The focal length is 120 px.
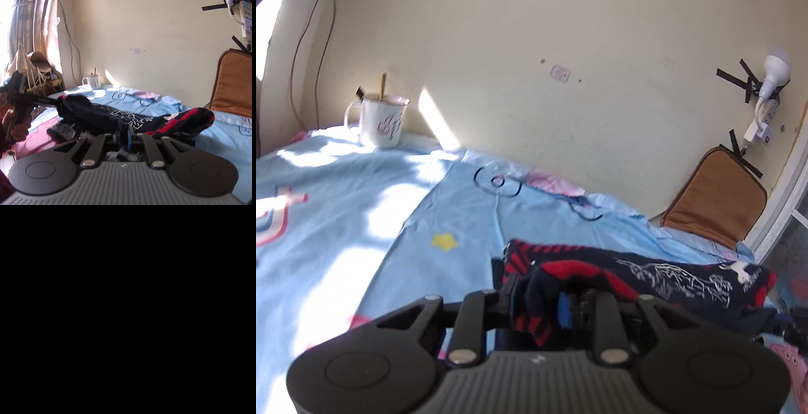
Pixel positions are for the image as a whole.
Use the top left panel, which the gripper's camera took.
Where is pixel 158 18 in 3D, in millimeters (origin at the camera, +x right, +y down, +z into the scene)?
(152, -347, 386)

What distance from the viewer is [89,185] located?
0.04m

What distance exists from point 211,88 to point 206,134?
0.22 meters

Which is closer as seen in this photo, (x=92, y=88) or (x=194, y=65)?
(x=194, y=65)

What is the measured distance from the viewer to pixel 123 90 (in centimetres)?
60.6

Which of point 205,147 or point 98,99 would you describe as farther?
point 98,99

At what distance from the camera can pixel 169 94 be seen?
1.644 feet

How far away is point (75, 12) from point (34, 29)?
0.58 metres

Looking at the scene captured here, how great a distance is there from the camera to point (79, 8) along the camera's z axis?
2.077 feet

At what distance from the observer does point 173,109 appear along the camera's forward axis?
1.231 ft

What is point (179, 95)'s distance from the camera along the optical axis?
0.47 metres

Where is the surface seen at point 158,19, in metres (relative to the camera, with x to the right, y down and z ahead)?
(0.152, -0.344, 0.387)

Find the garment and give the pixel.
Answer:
(110,116)

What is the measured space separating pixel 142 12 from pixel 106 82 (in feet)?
1.53

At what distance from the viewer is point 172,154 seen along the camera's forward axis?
2.49 inches

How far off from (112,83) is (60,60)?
0.46m

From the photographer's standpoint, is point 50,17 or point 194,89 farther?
point 50,17

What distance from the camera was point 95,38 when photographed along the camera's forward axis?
656 mm
